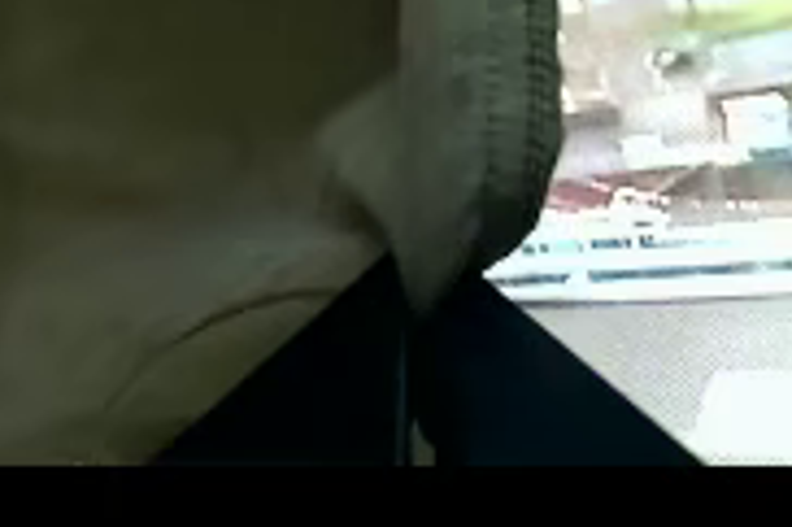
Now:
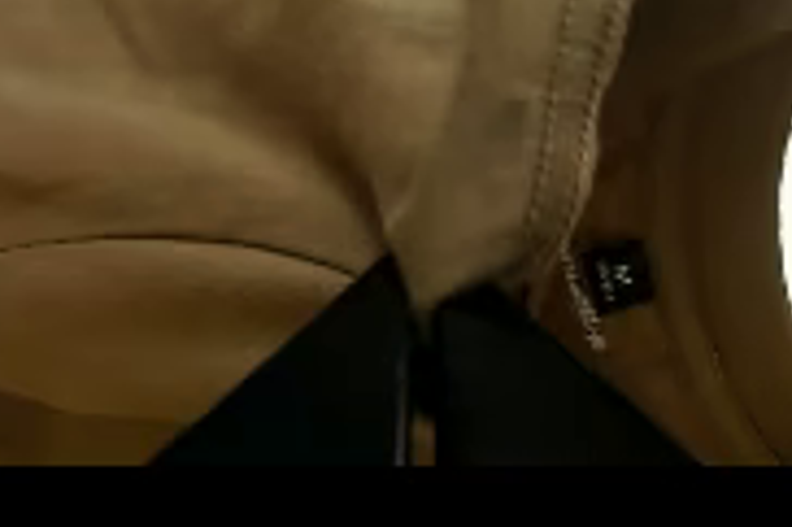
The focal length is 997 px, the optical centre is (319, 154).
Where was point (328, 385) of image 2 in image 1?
on the gripper
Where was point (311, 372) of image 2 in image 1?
on the gripper
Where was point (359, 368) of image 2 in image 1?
on the gripper
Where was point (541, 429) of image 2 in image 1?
on the gripper
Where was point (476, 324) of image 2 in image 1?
on the gripper
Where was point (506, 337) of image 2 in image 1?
on the gripper
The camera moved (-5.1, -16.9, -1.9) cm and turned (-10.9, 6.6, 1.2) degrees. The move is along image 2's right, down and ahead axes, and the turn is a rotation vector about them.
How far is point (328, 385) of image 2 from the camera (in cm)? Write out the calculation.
Same point in image 1: it moves with the camera, so can't triangulate
Estimated depth ≈ 11.4 cm
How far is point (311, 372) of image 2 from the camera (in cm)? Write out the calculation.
Same point in image 1: it moves with the camera, so can't triangulate
Estimated depth ≈ 11.8 cm
